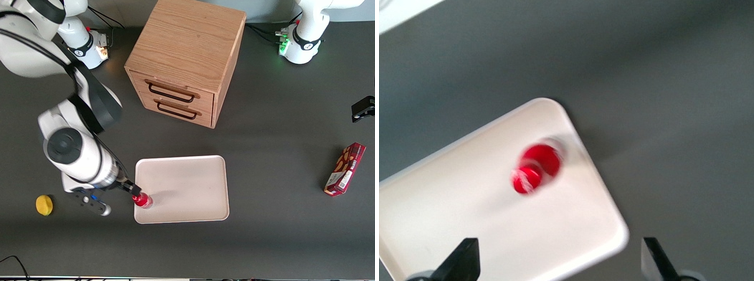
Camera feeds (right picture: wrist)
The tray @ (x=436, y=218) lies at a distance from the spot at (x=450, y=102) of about 185 mm.
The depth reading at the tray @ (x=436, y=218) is 439 mm.
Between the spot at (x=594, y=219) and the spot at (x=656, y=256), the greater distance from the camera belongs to the spot at (x=594, y=219).
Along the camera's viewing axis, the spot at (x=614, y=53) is 410 mm out.
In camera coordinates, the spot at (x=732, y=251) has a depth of 431 mm.
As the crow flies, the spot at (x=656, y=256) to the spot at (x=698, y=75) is 366 mm.
